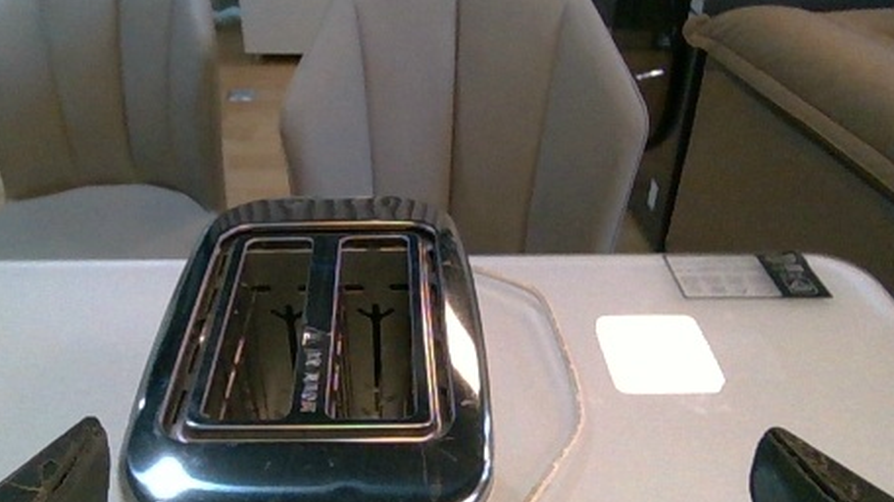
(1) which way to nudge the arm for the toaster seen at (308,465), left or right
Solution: Left
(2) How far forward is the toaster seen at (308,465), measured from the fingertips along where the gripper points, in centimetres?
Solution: 14.3 centimetres
